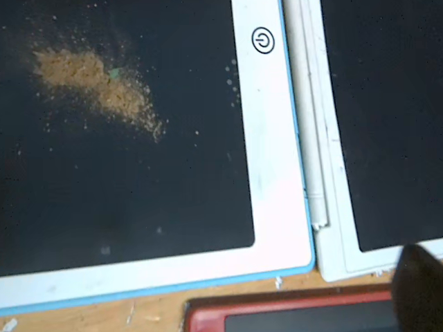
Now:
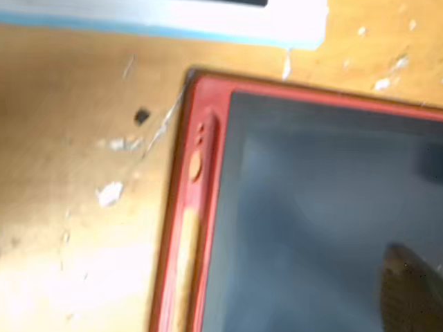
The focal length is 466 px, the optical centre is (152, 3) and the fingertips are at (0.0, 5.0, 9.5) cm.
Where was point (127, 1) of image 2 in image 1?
[130, 271]
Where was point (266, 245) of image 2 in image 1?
out of view
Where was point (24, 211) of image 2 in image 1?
out of view
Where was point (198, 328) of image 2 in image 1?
out of view
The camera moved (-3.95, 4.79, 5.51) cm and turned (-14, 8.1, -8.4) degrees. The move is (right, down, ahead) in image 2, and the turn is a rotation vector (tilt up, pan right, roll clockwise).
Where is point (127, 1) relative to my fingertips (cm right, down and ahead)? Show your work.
Match in image 1: (130, 271)
Lens distortion: small, but non-square pixels can throw off triangulation
Depth by eye: about 14.3 cm
Right of the camera = (x - centre x) * depth / focal length = (127 - 152) * 14.3 / 466 = -0.8 cm
Down from the camera = (y - centre y) * depth / focal length = (1 - 3) * 14.3 / 466 = -0.1 cm
Offset = (right, down, depth) - fingertips = (-0.8, -0.1, 14.3) - (0.0, 5.0, 9.5) = (-0.8, -5.1, 4.8) cm
Between the fingers? no
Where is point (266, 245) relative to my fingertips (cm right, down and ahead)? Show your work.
Match in image 1: out of view, so can't triangulate
Depth by eye: about 17.0 cm
Right of the camera: about 4.1 cm
Down from the camera: about 8.3 cm
Offset = (right, down, depth) - fingertips = (4.1, 8.3, 17.0) - (0.0, 5.0, 9.5) = (4.1, 3.3, 7.5) cm
Between the fingers? no
